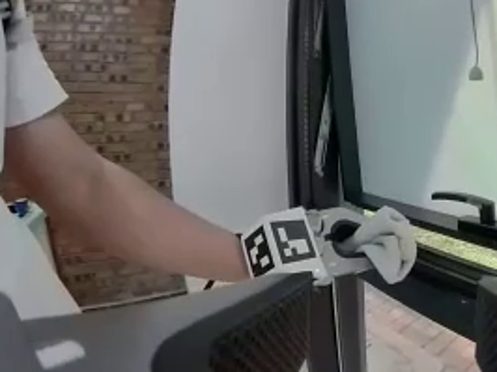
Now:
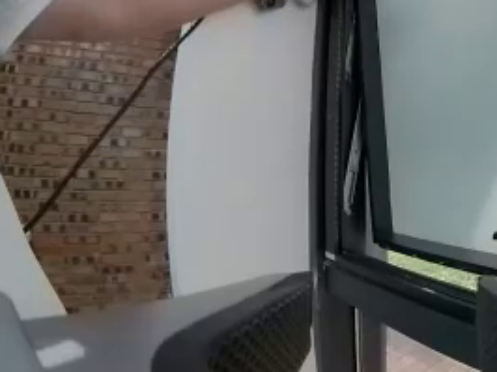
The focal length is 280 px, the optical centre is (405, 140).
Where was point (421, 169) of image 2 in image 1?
[381, 136]
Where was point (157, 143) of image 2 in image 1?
[159, 115]
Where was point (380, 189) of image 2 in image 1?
[349, 154]
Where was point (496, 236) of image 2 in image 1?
[433, 196]
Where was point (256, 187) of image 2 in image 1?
[240, 154]
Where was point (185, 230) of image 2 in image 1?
[183, 192]
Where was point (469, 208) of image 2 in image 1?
[419, 172]
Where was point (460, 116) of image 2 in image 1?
[410, 90]
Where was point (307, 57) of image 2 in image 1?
[281, 37]
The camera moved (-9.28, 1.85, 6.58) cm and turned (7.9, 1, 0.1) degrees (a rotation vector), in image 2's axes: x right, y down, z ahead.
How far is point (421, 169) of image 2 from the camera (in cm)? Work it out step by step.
In image 1: (381, 136)
Lens distortion: small
Corrected for the turn = (381, 136) rotated by (-7.9, -1, -0.1) degrees = (376, 175)
Shift in x = 376 - 421 = -45 px
Pixels from centre = 376 - 405 = -29 px
Depth = (focal length × move right - pixels from centre × move ahead) / shift = (280 × (-9.28) - (-29) × 6.58) / (-45) = (-2598.4 - (-190.82)) / (-45) = -2407.58 / (-45) = 53.5 cm
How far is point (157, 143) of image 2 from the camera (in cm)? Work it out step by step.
In image 1: (159, 115)
Lens distortion: too large to triangulate
Estimated depth ≈ 113.1 cm
